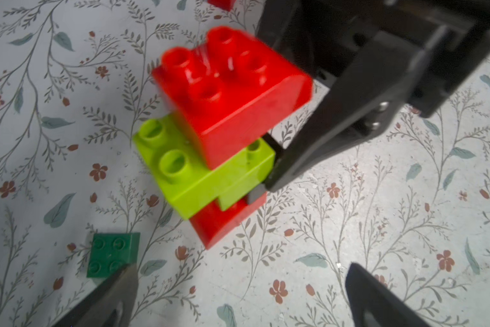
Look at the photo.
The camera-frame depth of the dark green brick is eighteen centimetres.
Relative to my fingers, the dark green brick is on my left.
